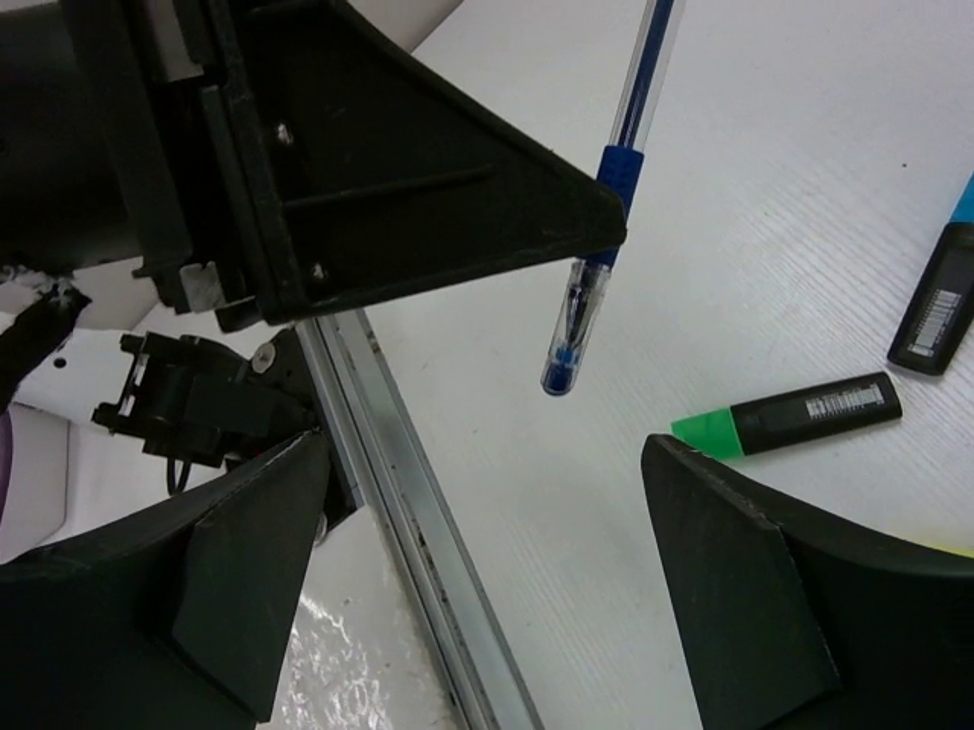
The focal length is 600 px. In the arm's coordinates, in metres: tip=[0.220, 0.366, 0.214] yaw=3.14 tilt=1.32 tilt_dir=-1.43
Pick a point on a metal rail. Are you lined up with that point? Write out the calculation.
Metal rail: at (411, 517)
Going straight down, the gripper lands at: (688, 542)
Gap right in the image ≈ -0.187 m
Gap up in the image ≈ 0.031 m
Image right, in the arm's axes = (cos(yaw), sin(yaw)) = (cos(3.14), sin(3.14)) = (-1.000, 0.002)
Image up, in the arm's axes = (-sin(yaw), cos(yaw)) = (-0.002, -1.000)
Move = gap right × image right + gap up × image up = -0.187 × (-1.000, 0.002) + 0.031 × (-0.002, -1.000) = (0.187, -0.031) m
New position = tip + move = (0.220, 0.366) + (0.187, -0.031) = (0.407, 0.335) m
Distance to move = √(0.187² + (-0.031)²) = 0.190 m
Lined up (within 0.02 m)? 0.190 ≥ 0.02, so no
